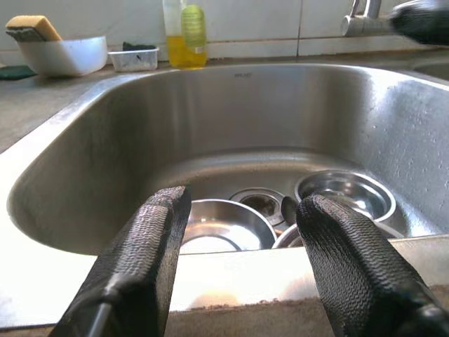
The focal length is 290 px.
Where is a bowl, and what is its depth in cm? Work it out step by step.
Location: (66, 57)
Endpoints: (61, 40), (64, 76)
Span in pixels = √((64 - 61)² + (76 - 40)²) = 36 px
Real span ≈ 5.5 cm
Depth = focal length × real span / span in pixels = 290 × 5.5 / 36 = 44.3 cm
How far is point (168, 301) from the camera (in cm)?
8.3
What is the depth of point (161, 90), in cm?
47.7
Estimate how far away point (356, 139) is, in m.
0.496
